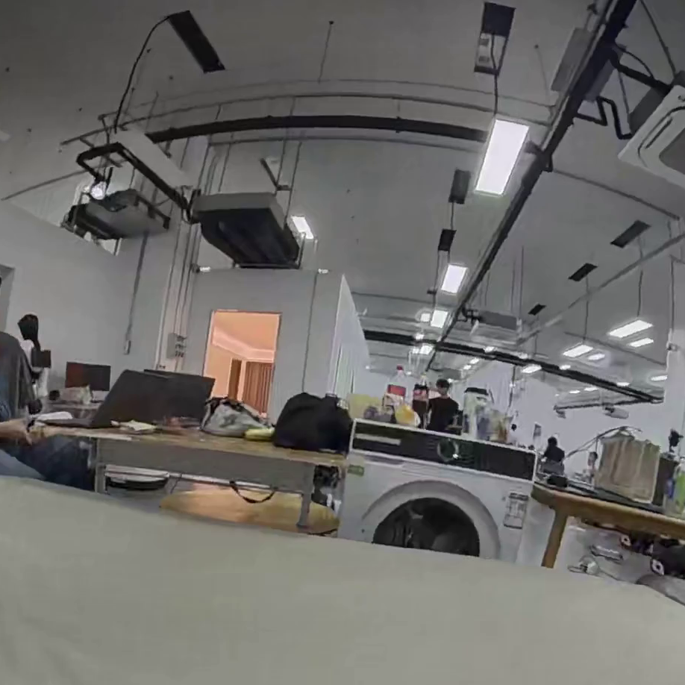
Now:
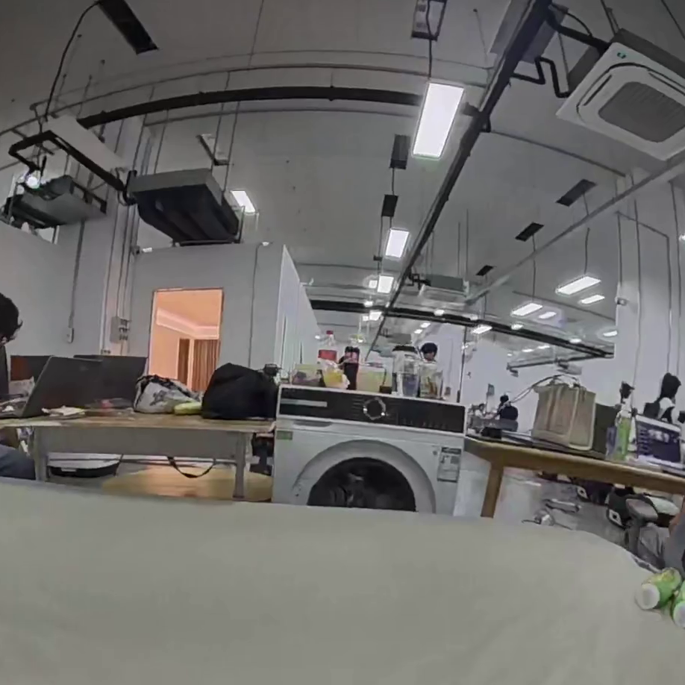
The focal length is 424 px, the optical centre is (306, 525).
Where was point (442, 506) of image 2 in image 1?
[507, 552]
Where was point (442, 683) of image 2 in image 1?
out of view
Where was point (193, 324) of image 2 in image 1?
[247, 346]
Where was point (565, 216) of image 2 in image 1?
[620, 258]
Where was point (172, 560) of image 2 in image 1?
[262, 597]
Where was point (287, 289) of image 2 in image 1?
[344, 318]
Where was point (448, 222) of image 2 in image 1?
[505, 259]
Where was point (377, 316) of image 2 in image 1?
[428, 349]
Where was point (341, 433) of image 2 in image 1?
[412, 472]
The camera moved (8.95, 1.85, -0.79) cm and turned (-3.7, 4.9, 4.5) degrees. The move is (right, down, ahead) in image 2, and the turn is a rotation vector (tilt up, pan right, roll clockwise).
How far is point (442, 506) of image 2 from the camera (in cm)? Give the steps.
Match in image 1: (507, 552)
Lens distortion: too large to triangulate
Depth ~ 130.6 cm
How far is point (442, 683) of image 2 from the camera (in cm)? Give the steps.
Match in image 1: out of view, so can't triangulate
Depth ~ 36.5 cm
